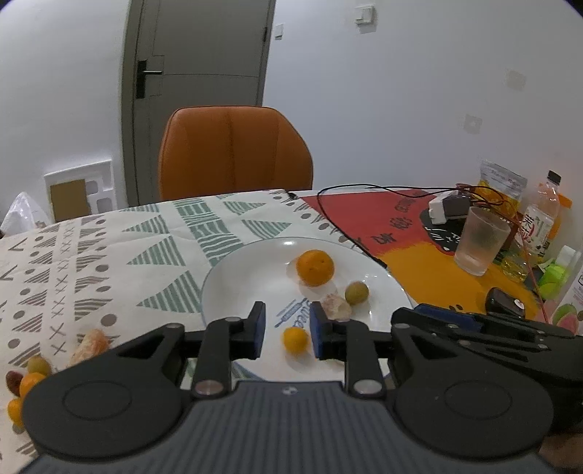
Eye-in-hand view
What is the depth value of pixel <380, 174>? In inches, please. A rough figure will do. ~38 inches
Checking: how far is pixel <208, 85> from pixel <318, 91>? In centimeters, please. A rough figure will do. ~70 centimeters
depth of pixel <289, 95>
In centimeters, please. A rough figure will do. ~133 centimeters
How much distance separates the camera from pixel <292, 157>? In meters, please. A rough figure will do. ~0.80 meters
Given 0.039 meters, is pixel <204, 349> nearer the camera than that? No
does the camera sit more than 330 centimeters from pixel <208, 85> No
